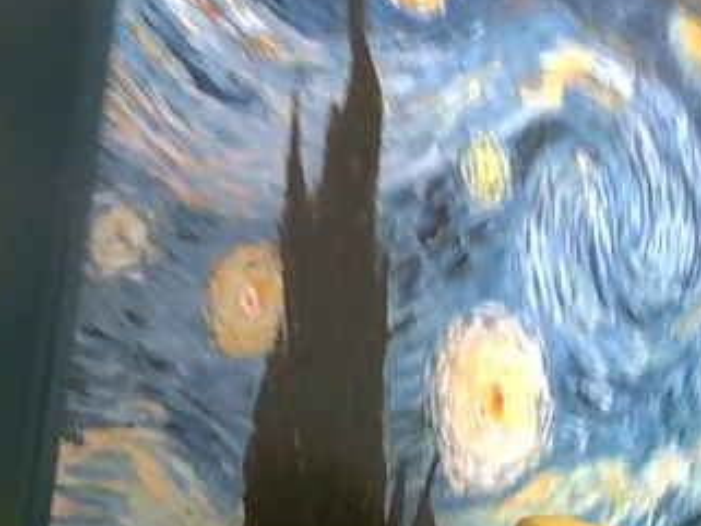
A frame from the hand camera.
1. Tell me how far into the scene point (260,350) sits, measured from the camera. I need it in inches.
Roughly 3.5 in.
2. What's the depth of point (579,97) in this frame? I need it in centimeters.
That's 12.8 cm.
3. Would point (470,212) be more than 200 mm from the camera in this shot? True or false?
False
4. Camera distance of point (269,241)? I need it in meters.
0.090 m or so.
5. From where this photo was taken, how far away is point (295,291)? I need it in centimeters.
Estimated at 9.2 cm.
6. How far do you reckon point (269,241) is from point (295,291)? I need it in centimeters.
About 0.6 cm apart.
